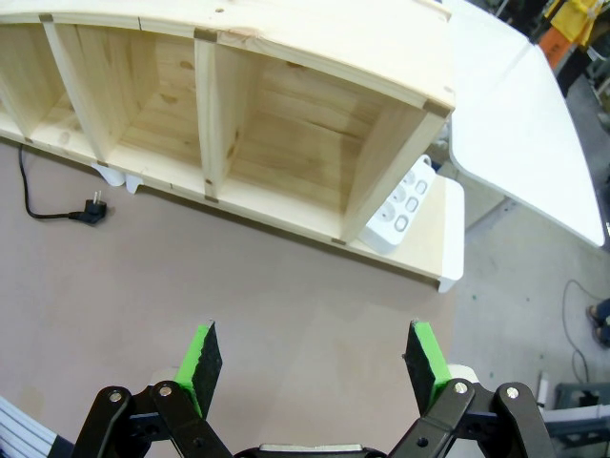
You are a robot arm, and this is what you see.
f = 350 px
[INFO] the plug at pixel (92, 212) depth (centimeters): 45
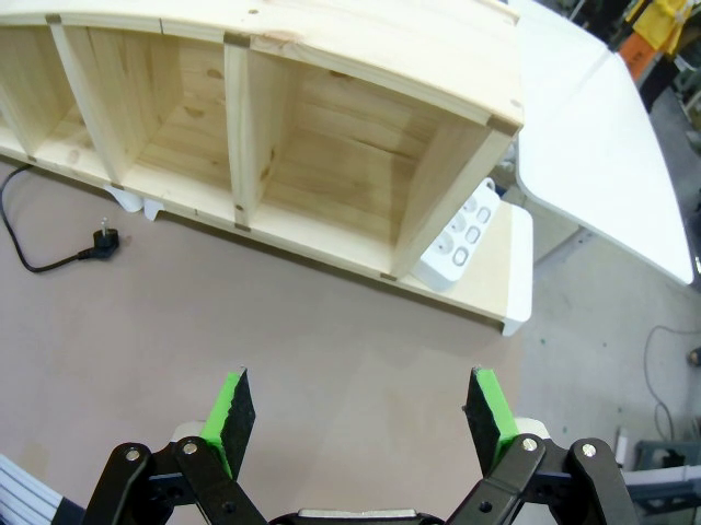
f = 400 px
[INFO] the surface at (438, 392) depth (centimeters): 50
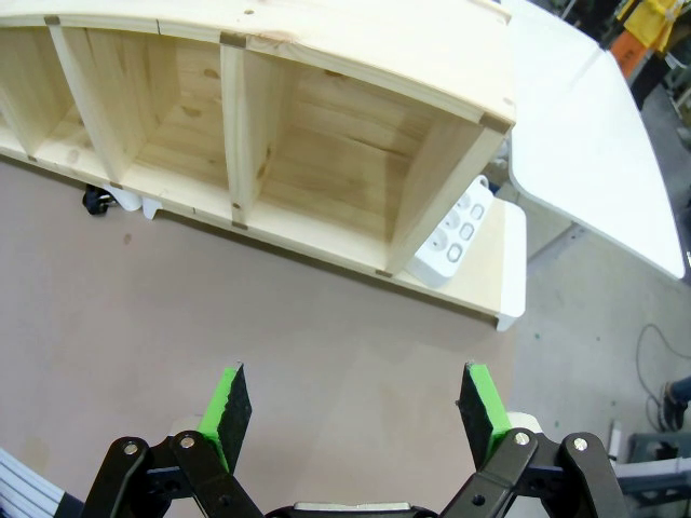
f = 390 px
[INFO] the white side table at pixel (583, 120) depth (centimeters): 91
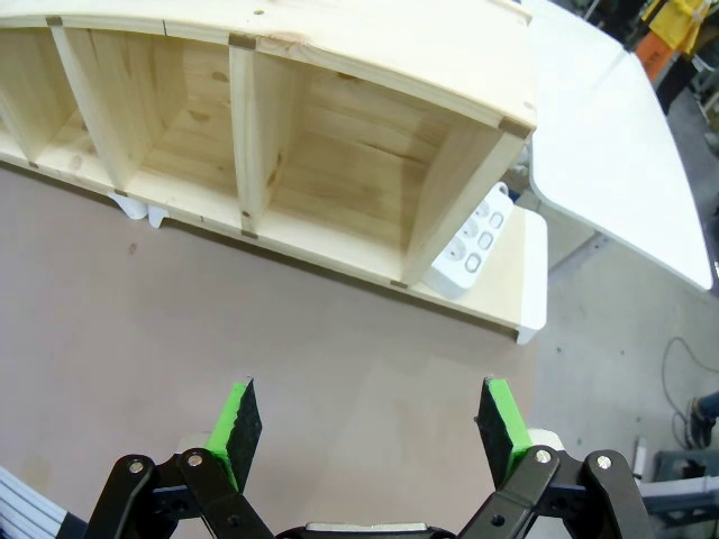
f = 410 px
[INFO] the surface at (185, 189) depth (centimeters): 46
